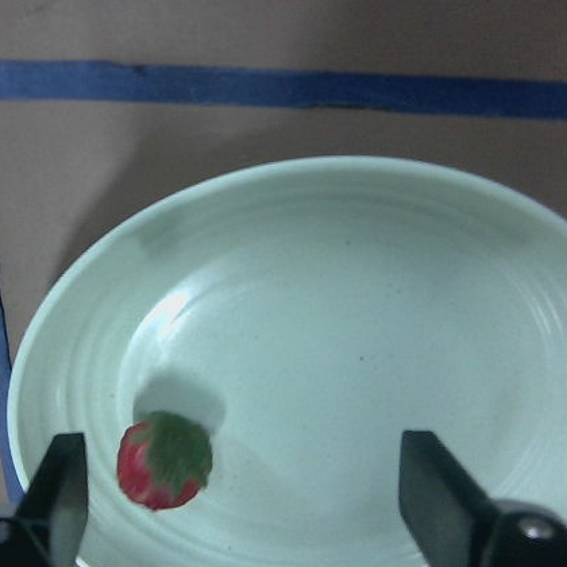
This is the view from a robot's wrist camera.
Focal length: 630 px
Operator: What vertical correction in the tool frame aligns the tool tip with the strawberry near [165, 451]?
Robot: Shift 2.2 centimeters down.
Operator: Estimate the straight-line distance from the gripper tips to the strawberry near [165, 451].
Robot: Close to 5.6 centimeters.
